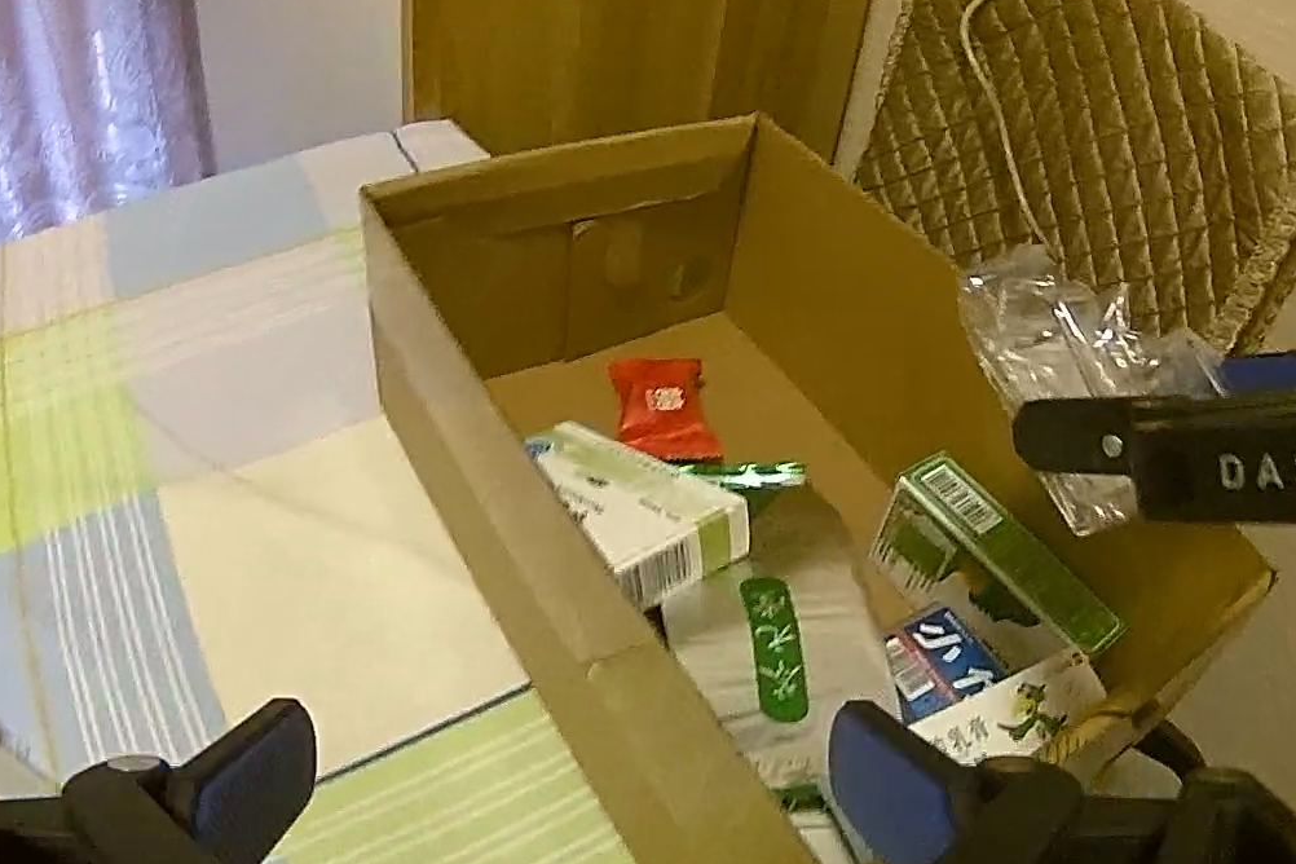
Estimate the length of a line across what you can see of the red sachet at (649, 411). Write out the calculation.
True size ≈ 4.1 cm
Endpoints: (618, 416), (701, 404)
Size in pixels = √((701 − 618)² + (416 − 404)²) = 84 px
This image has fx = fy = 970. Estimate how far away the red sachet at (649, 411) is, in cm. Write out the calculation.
Depth = focal length × true size / size in pixels = 970 × 4.1 / 84 = 47.3 cm
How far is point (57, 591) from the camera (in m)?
0.388
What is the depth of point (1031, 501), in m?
0.376
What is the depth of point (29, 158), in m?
1.255
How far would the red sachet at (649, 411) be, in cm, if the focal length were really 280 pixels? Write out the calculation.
Depth = focal length × true size / size in pixels = 280 × 4.1 / 84 = 13.7 cm
